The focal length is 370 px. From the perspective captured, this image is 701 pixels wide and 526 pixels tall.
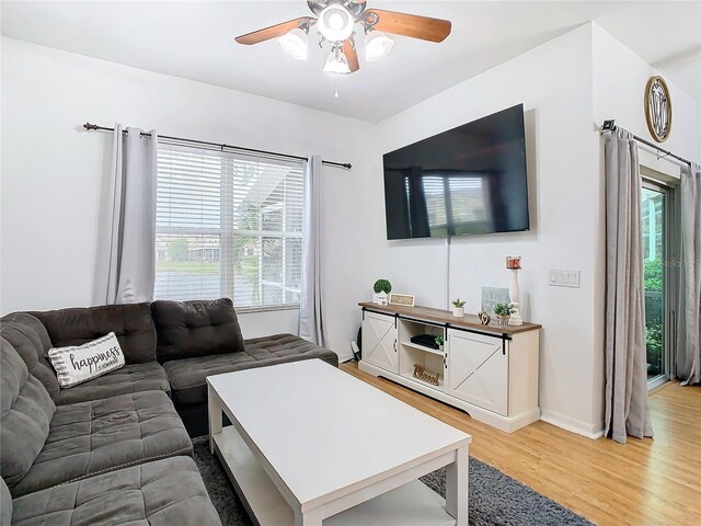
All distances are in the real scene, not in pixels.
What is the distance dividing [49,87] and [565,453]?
172 inches

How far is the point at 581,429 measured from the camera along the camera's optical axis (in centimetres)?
250

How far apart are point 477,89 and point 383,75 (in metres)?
0.82

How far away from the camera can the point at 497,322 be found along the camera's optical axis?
2.77 metres

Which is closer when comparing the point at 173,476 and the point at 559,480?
the point at 173,476

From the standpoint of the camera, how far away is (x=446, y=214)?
3369 mm

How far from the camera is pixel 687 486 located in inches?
74.6

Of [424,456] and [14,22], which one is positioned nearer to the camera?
[424,456]

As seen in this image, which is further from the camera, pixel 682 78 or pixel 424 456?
pixel 682 78

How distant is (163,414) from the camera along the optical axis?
6.05ft

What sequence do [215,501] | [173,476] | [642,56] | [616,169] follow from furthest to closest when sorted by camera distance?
1. [642,56]
2. [616,169]
3. [215,501]
4. [173,476]

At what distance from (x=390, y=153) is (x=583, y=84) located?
1.85 meters

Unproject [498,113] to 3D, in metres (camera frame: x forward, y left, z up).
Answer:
(2.87, -1.14, 1.15)

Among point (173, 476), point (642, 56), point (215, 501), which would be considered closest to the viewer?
point (173, 476)

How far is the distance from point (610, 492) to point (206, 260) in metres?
3.25

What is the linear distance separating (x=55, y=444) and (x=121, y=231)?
1829mm

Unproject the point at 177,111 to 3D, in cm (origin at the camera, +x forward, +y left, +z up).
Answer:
(328, 152, 134)

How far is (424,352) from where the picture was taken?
357 cm

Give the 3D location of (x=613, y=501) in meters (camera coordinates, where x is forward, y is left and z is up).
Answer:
(1.78, -1.26, -1.14)

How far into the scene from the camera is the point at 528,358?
2.67 meters

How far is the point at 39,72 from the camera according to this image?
2.77 meters

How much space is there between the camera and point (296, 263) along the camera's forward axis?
12.7 ft

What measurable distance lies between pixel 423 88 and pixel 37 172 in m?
3.22
